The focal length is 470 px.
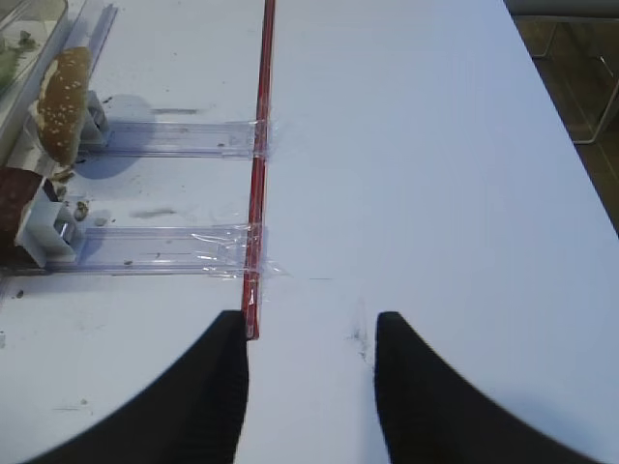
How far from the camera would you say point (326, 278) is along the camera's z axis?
0.324 m

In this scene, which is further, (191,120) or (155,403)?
(191,120)

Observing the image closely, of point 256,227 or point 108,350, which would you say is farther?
point 256,227

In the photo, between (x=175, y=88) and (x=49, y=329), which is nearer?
(x=49, y=329)

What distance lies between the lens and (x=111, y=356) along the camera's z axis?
0.288m

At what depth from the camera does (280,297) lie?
31.5 cm

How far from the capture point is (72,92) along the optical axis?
1.022 feet

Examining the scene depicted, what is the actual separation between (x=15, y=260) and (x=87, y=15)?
313 millimetres

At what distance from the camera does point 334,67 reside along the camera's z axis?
0.461 meters

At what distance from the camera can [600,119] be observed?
1348mm

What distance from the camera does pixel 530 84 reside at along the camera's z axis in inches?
17.93

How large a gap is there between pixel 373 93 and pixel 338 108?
0.040 meters

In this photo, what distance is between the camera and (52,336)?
0.294m

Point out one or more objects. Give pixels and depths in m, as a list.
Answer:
- red strip (259, 175): 0.377 m

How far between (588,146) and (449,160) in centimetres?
112.4

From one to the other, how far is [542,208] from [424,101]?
14.2 cm

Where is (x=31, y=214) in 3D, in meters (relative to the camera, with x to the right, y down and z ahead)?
(-0.168, -0.002, 0.286)

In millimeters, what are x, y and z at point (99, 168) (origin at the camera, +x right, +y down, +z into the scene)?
(-168, -39, 375)
